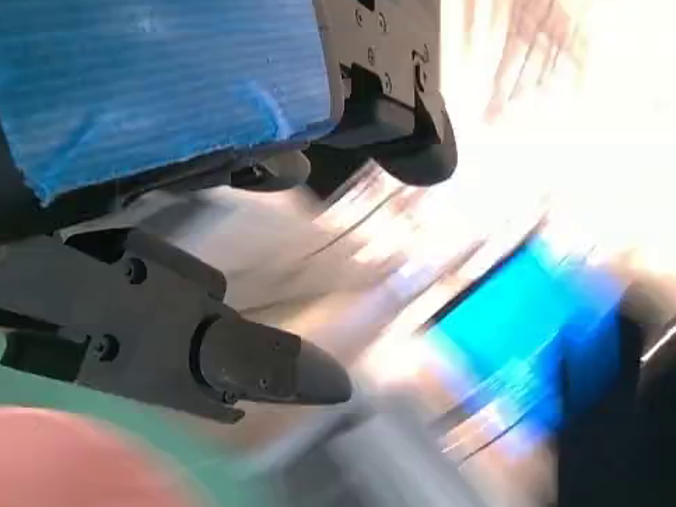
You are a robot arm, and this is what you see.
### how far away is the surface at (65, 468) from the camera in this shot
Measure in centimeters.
~27.6 cm

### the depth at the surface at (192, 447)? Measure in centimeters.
~55.2 cm

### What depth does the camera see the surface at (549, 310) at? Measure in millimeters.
~1070 mm

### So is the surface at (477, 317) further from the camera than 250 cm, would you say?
no

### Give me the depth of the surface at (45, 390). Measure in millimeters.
~431 mm

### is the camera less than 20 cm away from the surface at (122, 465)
no

